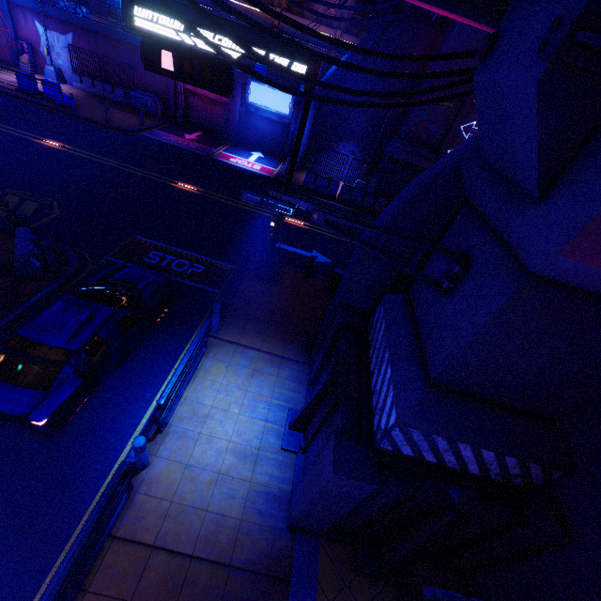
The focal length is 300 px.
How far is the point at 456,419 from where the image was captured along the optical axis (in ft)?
13.9

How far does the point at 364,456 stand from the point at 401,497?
98cm

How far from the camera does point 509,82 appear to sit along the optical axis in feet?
9.05

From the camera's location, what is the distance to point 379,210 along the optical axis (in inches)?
839

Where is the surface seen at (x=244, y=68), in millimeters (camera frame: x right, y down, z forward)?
(-1135, -4722, 6105)

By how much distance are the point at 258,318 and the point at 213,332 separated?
1.64m

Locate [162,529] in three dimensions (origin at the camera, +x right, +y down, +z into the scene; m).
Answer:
(-2.54, 4.21, 5.54)

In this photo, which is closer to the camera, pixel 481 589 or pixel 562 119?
pixel 562 119

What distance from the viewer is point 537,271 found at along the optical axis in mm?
2908

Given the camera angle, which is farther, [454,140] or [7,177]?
[454,140]

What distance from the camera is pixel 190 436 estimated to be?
6867 millimetres

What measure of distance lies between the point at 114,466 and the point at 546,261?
313 inches

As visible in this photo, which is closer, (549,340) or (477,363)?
(549,340)

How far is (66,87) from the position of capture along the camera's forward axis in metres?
23.7

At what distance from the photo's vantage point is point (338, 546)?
19.9ft

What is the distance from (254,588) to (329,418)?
3.12 meters

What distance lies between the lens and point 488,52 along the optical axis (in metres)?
3.35

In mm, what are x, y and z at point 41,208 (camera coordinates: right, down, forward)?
(-10244, -3625, 11898)

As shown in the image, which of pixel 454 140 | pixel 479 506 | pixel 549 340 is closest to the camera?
pixel 549 340

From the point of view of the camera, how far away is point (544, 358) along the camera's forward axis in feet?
12.1

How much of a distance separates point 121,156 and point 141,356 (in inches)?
583

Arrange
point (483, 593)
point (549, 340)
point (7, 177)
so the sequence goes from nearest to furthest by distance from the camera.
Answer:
1. point (549, 340)
2. point (483, 593)
3. point (7, 177)

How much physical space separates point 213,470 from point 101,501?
7.49 ft
